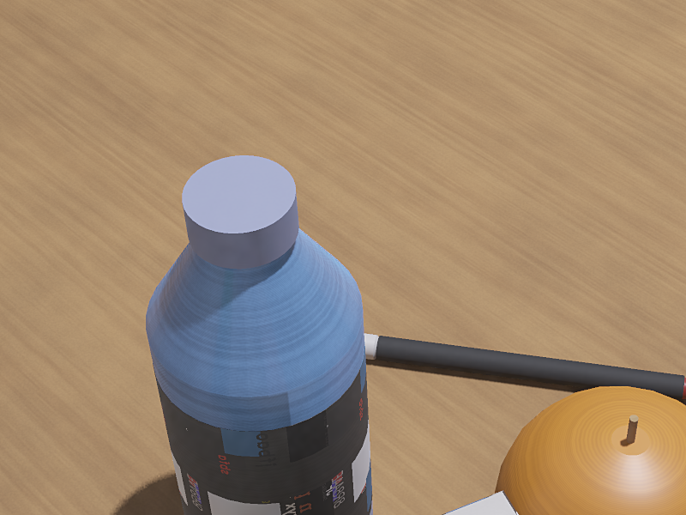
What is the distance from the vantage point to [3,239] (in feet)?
1.944

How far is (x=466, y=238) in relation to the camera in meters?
0.581

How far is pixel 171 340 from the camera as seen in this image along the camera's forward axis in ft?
1.310

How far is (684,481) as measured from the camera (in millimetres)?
414

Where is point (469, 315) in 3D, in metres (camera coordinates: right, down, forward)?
(0.048, 0.022, 0.552)

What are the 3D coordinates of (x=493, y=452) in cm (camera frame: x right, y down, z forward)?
(5.2, 6.8, 50.7)

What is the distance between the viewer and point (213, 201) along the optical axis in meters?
0.380

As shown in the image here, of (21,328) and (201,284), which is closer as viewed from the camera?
(201,284)

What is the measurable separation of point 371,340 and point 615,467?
13.9 centimetres

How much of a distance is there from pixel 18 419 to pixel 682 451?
0.240 metres

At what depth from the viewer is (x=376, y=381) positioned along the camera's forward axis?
1.743 feet

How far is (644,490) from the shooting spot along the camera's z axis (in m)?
0.411

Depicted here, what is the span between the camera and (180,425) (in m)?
0.417

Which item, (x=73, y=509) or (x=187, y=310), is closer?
(x=187, y=310)

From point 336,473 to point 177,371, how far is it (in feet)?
0.209

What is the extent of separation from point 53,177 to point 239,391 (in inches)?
9.99

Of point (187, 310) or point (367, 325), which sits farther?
point (367, 325)

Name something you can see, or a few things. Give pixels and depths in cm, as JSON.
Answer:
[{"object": "pen", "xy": [520, 366], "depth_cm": 52.3}]
